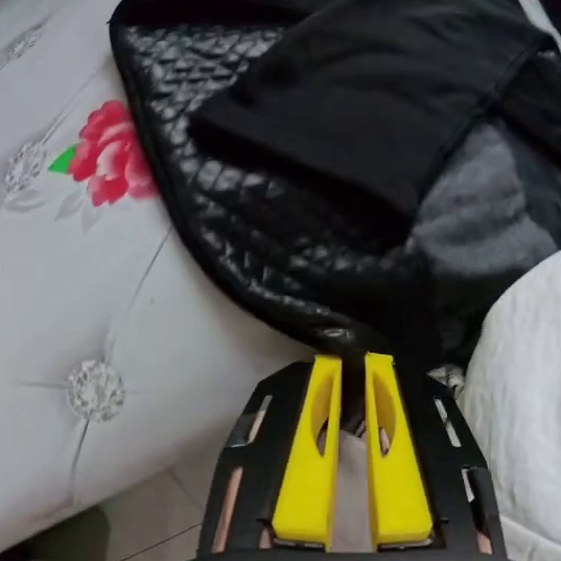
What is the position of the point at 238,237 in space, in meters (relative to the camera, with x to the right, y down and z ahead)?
(-0.022, -0.022, 0.154)

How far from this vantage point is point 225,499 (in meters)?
0.060

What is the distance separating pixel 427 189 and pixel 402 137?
38mm

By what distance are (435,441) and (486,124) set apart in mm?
261

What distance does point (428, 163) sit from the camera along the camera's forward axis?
169 mm

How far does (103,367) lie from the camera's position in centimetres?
14.9

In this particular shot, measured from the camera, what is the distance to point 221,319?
165 mm

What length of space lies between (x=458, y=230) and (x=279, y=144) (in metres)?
0.121

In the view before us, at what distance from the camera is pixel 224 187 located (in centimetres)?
15.3

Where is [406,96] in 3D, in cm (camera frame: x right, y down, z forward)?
(7.7, -13.4, 17.8)

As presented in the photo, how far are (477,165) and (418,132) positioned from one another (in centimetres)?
5.7

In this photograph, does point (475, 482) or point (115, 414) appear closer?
point (475, 482)

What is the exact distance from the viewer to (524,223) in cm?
18.2

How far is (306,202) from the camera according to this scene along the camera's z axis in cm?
15.8

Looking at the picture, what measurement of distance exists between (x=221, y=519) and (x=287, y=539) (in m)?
0.017

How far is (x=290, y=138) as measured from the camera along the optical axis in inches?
6.18

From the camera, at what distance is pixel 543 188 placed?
20.1 cm

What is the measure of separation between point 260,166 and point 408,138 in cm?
9.6

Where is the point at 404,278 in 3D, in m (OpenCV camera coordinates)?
(0.070, -0.003, 0.158)

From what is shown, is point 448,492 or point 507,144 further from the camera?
point 507,144

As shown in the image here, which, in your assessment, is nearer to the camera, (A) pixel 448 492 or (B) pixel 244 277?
(A) pixel 448 492
